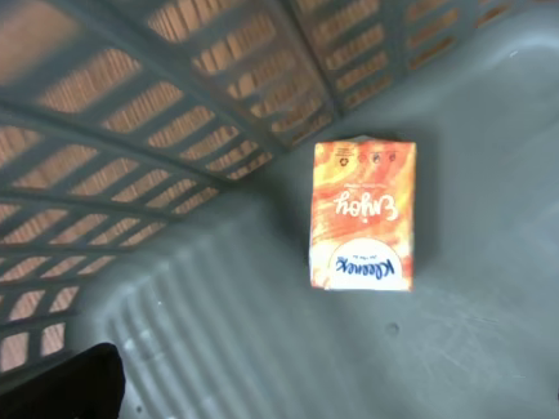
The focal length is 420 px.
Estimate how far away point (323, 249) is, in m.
0.208
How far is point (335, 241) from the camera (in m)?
0.207
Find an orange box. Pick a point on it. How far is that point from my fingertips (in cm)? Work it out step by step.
Where the fingertips would meet: at (331, 368), depth ≈ 9.5 cm
Orange box: at (363, 169), depth ≈ 20.9 cm
Forward = object depth - fingertip depth = 20.9 - 9.5 = 11.4 cm
Right of the fingertips ≈ 1.5 cm
Down from the fingertips ≈ -5.9 cm
Straight-line distance = √(forward² + right² + down²) = √(11.4² + 1.5² + (-5.9)²) = 12.9 cm
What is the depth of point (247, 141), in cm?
18.8
